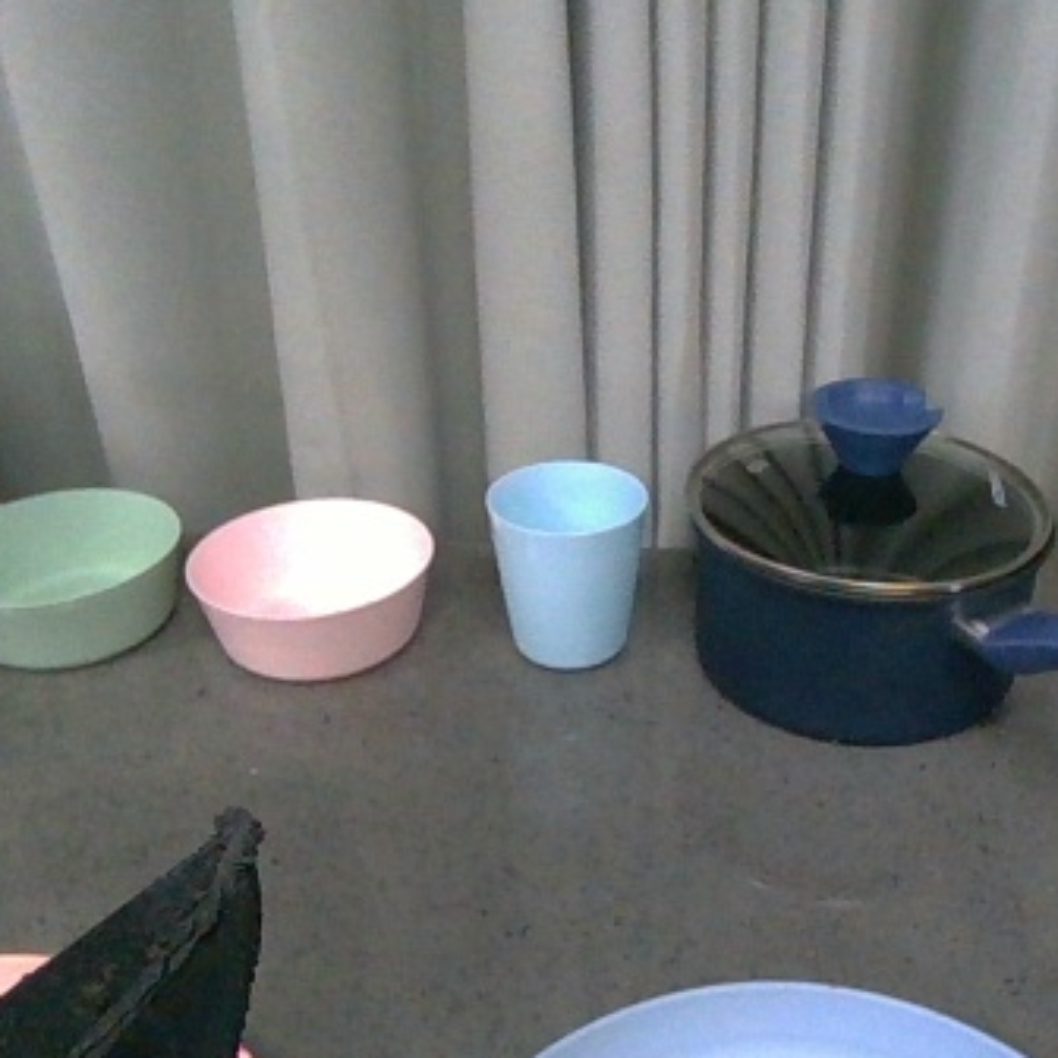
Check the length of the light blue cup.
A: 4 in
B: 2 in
A
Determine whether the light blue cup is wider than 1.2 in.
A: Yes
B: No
A
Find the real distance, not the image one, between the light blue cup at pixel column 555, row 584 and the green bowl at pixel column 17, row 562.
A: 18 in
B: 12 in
B
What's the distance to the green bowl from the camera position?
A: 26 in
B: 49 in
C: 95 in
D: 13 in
A
